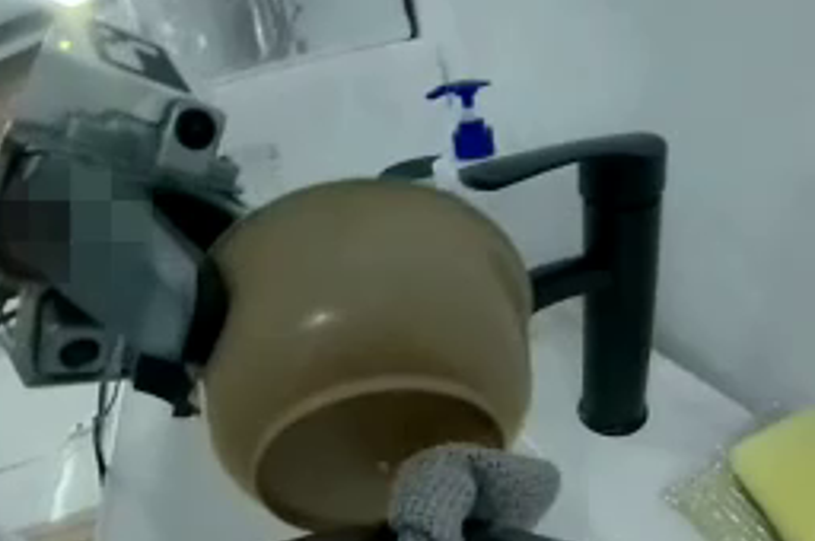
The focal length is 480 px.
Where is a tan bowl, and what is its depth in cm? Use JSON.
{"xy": [377, 329], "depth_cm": 9.9}
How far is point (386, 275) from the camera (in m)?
0.10
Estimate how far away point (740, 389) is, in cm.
30.1
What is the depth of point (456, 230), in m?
0.12
